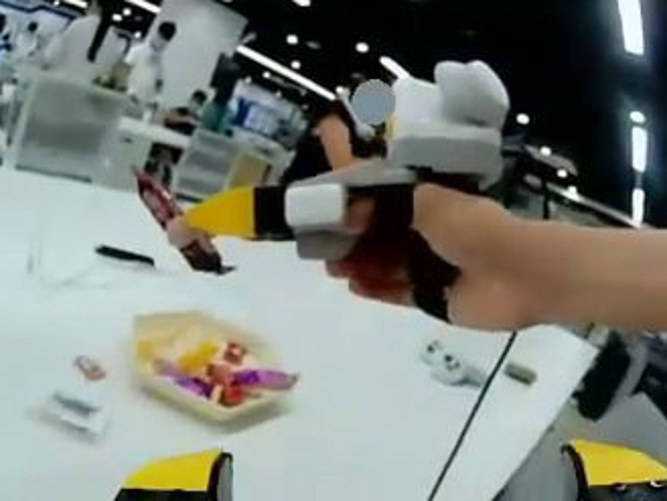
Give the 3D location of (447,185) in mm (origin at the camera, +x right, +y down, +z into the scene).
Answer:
(62, -36, 231)

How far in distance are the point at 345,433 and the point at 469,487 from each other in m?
0.17

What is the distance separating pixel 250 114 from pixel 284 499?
4903 millimetres

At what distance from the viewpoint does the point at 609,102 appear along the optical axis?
3.53 metres

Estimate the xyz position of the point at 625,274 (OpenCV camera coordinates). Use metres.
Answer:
(0.150, 0.013, 0.185)

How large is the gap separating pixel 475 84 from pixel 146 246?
0.77 metres

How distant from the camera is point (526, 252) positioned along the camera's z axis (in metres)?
0.21

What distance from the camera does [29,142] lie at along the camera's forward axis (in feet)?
4.57

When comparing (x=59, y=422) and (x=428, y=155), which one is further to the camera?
(x=59, y=422)

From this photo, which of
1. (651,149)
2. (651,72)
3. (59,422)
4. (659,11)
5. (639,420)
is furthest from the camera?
(651,149)

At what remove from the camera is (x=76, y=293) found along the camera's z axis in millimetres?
545

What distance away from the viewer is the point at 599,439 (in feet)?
1.34

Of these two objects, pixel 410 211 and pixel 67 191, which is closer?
pixel 410 211

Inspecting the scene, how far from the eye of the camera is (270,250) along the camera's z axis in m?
1.18

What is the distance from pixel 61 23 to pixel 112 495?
238.02 inches

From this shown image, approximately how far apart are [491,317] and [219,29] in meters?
5.42

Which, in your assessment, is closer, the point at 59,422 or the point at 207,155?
the point at 59,422

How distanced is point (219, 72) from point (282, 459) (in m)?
4.16

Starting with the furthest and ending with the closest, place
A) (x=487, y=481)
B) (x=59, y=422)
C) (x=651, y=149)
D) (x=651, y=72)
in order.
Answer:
(x=651, y=149) > (x=651, y=72) > (x=487, y=481) > (x=59, y=422)

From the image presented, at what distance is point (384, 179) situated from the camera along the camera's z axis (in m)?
0.22

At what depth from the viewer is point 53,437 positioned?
29.9 cm

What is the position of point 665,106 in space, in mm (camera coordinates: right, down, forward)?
(2976, -1341, 2884)

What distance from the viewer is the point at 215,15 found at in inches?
182.23
